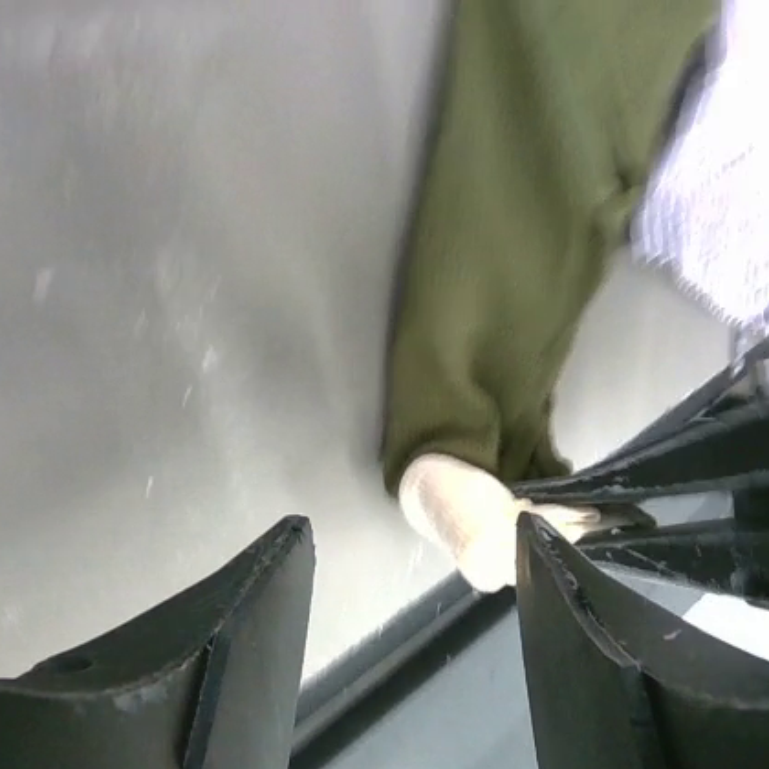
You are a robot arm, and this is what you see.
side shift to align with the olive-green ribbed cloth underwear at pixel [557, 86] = right by 4.0 centimetres
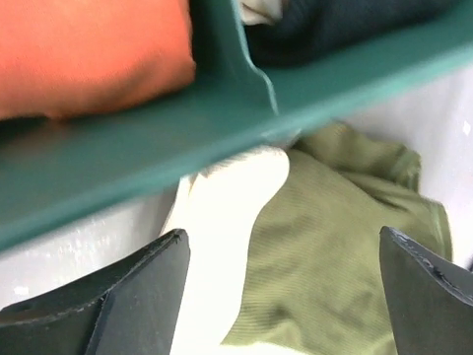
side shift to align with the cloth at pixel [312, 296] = right by 2.0 centimetres
